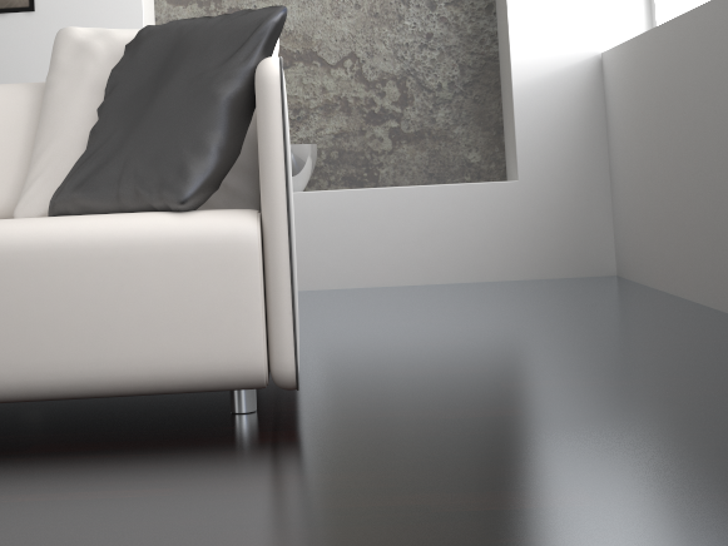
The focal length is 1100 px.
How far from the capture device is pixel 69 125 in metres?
2.44

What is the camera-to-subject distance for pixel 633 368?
2393 millimetres

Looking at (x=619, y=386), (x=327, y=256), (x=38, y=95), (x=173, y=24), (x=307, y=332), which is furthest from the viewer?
(x=327, y=256)

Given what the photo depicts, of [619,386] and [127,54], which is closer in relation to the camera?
[619,386]

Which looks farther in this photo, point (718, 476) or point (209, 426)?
point (209, 426)

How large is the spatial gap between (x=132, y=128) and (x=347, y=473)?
936mm

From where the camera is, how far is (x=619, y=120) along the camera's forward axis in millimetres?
4143

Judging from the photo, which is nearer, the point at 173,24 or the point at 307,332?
the point at 173,24

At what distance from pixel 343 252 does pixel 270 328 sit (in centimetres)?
237

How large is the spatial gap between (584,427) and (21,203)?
130 centimetres

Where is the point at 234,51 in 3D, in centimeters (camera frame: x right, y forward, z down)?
(-25, 211, -43)

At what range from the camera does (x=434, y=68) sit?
4595 millimetres

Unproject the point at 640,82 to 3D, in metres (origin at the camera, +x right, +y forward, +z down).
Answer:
(0.95, 3.82, -0.66)

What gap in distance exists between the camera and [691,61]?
3.27 meters

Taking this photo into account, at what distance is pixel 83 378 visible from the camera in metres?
1.98

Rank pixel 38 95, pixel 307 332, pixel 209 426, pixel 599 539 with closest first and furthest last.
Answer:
pixel 599 539 < pixel 209 426 < pixel 38 95 < pixel 307 332

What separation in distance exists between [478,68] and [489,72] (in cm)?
5

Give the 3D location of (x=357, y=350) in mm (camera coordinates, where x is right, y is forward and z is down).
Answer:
(-17, 2810, 188)

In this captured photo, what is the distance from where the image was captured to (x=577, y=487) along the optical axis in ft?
5.06

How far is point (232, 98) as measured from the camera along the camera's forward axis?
206cm

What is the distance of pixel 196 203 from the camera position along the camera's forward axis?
6.63 ft

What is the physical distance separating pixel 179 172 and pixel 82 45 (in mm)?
686

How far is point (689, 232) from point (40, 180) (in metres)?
1.99
